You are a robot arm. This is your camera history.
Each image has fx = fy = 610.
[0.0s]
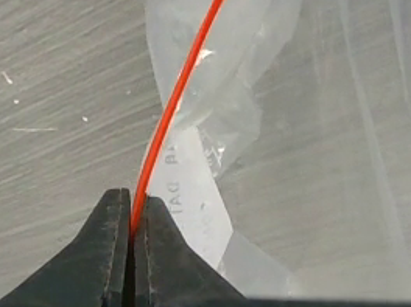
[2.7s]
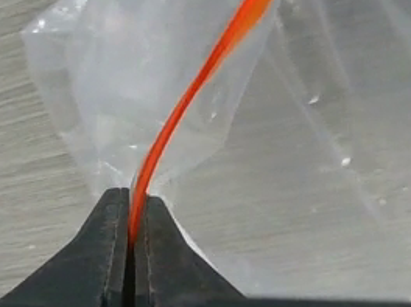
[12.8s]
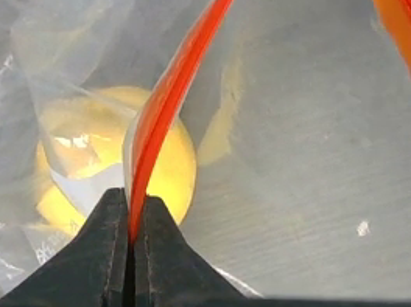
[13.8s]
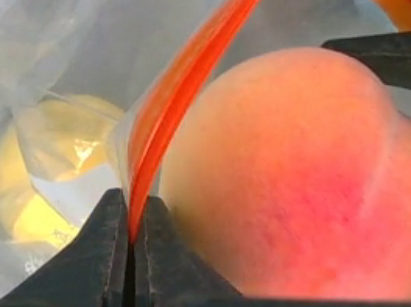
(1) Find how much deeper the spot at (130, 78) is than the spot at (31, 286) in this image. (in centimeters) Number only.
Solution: 24.8
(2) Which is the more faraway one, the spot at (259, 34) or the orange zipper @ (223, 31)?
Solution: spot at (259, 34)
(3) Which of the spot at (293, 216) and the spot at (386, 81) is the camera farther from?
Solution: spot at (386, 81)
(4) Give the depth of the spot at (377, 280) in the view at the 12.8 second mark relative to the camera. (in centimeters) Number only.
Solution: 35.9
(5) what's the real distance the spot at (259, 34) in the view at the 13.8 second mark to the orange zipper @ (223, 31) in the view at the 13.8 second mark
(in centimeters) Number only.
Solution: 22.2
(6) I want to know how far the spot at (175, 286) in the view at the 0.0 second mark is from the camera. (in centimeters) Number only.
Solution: 8.8
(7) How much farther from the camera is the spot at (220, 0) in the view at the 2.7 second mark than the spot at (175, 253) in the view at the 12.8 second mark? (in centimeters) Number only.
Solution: 22.0
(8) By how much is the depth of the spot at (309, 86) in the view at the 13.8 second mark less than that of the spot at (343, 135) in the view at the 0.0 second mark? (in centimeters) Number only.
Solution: 18.8
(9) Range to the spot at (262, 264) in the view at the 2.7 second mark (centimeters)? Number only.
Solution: 34.9
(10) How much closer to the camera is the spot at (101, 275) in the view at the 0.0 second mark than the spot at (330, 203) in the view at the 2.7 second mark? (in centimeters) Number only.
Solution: 24.3
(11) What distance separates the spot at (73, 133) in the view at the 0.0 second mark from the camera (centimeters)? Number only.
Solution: 39.0
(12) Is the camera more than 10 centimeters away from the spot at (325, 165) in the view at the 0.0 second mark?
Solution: Yes
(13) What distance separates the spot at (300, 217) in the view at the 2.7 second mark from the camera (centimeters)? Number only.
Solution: 33.9
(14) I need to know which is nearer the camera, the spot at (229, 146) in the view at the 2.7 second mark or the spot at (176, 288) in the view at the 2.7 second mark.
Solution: spot at (176, 288) in the view at the 2.7 second mark
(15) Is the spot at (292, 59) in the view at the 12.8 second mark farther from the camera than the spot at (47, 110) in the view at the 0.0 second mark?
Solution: No
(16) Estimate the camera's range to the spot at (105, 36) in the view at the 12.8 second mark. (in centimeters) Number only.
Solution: 31.9
